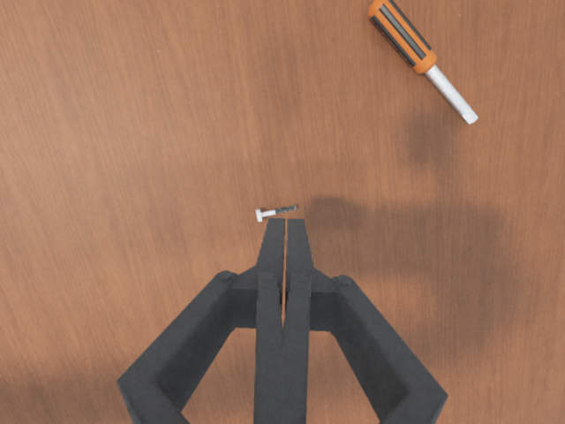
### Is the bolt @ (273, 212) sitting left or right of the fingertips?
Left for the bolt @ (273, 212).

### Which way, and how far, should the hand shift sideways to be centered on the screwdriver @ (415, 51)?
Probably 0.085 metres right.

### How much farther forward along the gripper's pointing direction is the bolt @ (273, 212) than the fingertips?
I'd say 0.054 metres.

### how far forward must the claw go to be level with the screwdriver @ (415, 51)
Looks like 0.084 metres.

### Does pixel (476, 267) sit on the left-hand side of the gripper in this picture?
nope

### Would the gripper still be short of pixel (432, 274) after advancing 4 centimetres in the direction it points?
yep

